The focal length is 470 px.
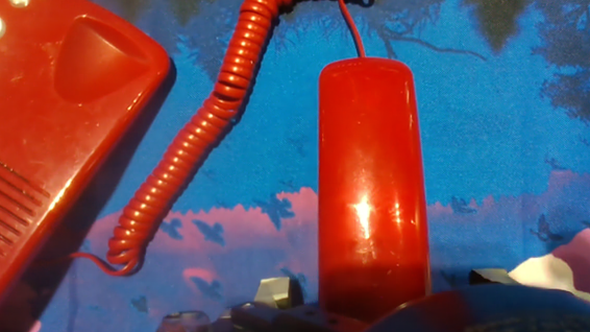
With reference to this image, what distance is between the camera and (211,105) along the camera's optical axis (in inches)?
9.08

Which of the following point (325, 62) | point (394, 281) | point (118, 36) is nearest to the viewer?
point (394, 281)

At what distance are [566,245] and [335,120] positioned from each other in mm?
135

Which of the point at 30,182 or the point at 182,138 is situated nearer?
the point at 30,182

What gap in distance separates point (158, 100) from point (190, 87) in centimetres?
1.7

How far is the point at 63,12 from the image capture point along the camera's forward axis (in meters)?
0.221

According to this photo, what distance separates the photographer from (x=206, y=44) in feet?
0.795

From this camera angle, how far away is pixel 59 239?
234 millimetres

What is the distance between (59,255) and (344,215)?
0.471 ft

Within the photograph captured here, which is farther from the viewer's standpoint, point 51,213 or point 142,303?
point 142,303

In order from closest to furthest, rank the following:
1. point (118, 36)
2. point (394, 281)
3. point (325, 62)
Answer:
1. point (394, 281)
2. point (118, 36)
3. point (325, 62)

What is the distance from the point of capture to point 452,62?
0.244m

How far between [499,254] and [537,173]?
0.045 metres

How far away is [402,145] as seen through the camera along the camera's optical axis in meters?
0.207

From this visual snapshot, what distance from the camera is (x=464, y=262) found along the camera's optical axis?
0.237 meters

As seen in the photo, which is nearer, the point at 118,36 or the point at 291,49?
the point at 118,36

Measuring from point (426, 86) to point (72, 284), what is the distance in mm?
205

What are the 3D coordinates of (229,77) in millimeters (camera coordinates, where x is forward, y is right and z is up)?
(230, -32, 43)

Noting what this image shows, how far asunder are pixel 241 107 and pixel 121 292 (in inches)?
4.35

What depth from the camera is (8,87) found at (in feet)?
0.681

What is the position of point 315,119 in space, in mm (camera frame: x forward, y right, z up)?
(243, 10, 24)

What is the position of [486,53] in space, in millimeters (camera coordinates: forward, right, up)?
(244, 98, 58)

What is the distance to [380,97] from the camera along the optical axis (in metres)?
0.211
